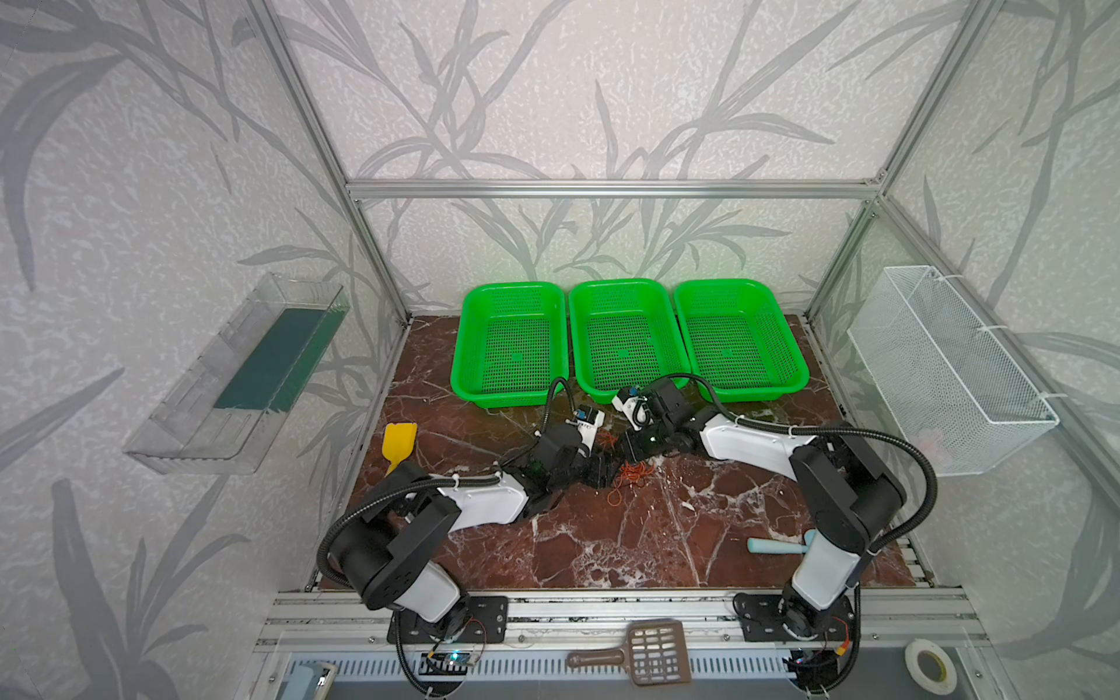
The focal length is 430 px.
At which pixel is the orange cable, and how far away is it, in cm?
(649, 482), 92.0 cm
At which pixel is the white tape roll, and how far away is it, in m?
(917, 646), 0.719 m
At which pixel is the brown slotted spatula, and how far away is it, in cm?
(655, 653), 72.5 cm
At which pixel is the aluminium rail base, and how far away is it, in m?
(892, 620), 0.768 m
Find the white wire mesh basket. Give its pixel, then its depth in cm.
(970, 417), 62.1 cm
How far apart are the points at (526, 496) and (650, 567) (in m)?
0.331
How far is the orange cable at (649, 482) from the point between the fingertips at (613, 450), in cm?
10.4
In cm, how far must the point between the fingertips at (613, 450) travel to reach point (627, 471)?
5.1
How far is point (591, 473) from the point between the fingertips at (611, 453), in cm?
10.5
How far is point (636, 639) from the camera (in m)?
0.741
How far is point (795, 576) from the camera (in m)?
0.647
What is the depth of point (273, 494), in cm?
77.6
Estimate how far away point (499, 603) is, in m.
0.762
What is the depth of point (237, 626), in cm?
69.6
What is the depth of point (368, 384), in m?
1.102
